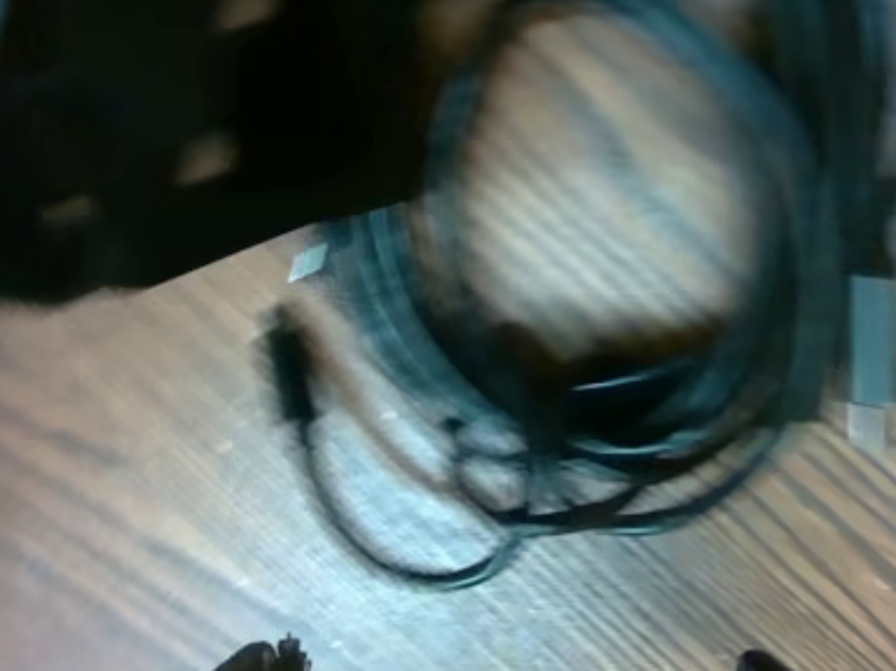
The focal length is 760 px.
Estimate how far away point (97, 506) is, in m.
0.228
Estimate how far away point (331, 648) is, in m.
0.218
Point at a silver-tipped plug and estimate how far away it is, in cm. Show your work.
Position in the image: (869, 354)
Edges: (869, 447), (875, 277)
Size in the image = √((875 - 869)² + (447 - 277)²) = 170 px
Actual size ≈ 3.6 cm
Distance = focal length · actual size / size in the image = 760 · 3.6 / 170 = 16.1 cm
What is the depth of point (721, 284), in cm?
15.8
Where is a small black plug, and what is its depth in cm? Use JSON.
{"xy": [284, 365], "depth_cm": 19.4}
